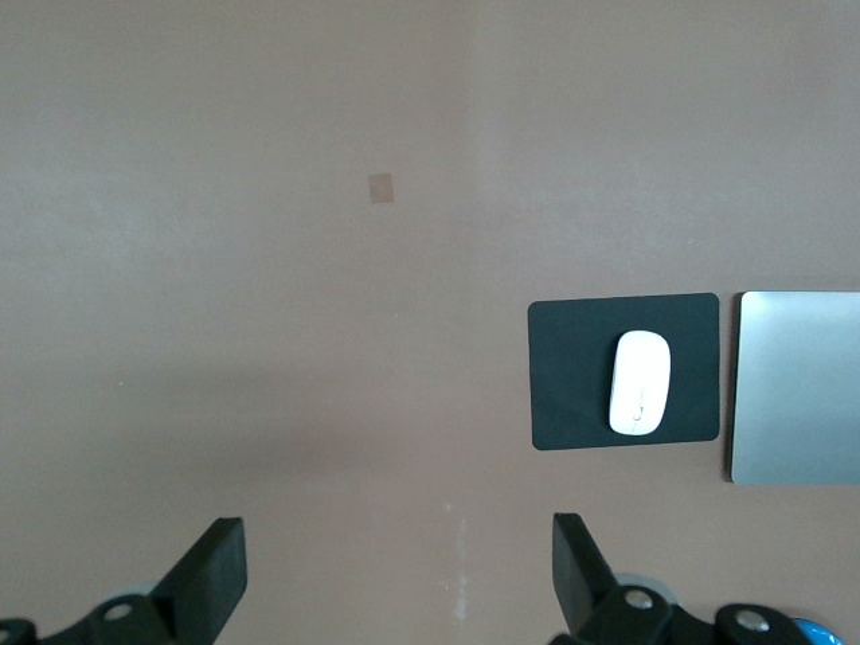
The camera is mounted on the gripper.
What is the length of the mouse at its widest or tallest, whichever is longer? A rough figure will do. 11 cm.
Could you tell me whether the mouse would fit into a gap 3 cm wide? (Y/N) N.
Please report the distance between the lens and the mouse. A rough figure will do. 55 cm.
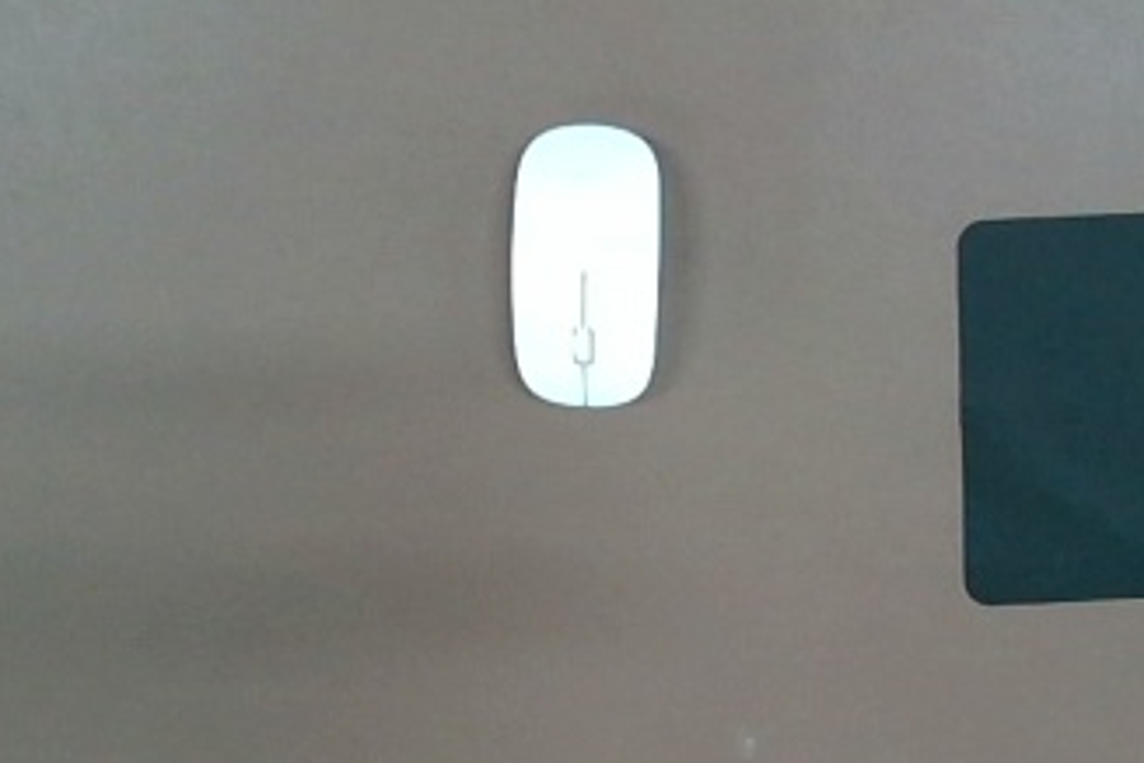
Please report the distance between the lens and the mouse. A rough figure will do. 54 cm.
